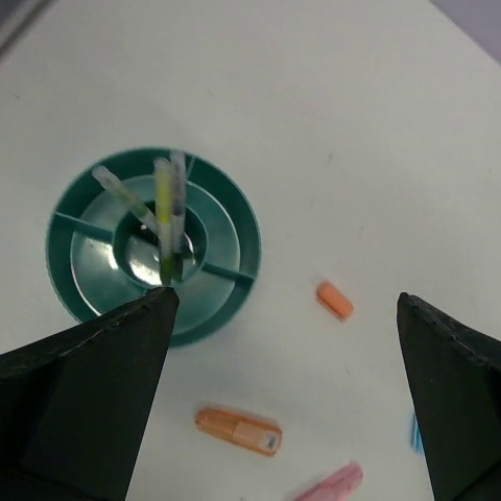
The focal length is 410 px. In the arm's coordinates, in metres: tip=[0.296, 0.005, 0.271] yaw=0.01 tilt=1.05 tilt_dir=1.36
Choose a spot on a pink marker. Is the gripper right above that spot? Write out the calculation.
Pink marker: pixel (343, 482)
Where the gripper would land: (200, 304)
Gap right in the image ≈ 0.151 m
Gap up in the image ≈ -0.180 m
Image right, in the arm's axes = (cos(yaw), sin(yaw)) = (cos(0.01), sin(0.01)) = (1.000, 0.010)
Image up, in the arm's axes = (-sin(yaw), cos(yaw)) = (-0.010, 1.000)
Move = gap right × image right + gap up × image up = 0.151 × (1.000, 0.010) + (-0.180) × (-0.010, 1.000) = (0.153, -0.178) m
New position = tip + move = (0.296, 0.005) + (0.153, -0.178) = (0.449, -0.173) m
Distance to move = √(0.153² + (-0.178)²) = 0.235 m
Lined up (within 0.02 m)? 0.235 ≥ 0.02, so no
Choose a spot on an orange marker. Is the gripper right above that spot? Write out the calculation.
Orange marker: pixel (255, 433)
Where the gripper would land: (200, 304)
Gap right in the image ≈ 0.057 m
Gap up in the image ≈ -0.122 m
Image right, in the arm's axes = (cos(yaw), sin(yaw)) = (cos(0.01), sin(0.01)) = (1.000, 0.010)
Image up, in the arm's axes = (-sin(yaw), cos(yaw)) = (-0.010, 1.000)
Move = gap right × image right + gap up × image up = 0.057 × (1.000, 0.010) + (-0.122) × (-0.010, 1.000) = (0.058, -0.121) m
New position = tip + move = (0.296, 0.005) + (0.058, -0.121) = (0.354, -0.116) m
Distance to move = √(0.058² + (-0.121)²) = 0.134 m
Lined up (within 0.02 m)? 0.134 ≥ 0.02, so no
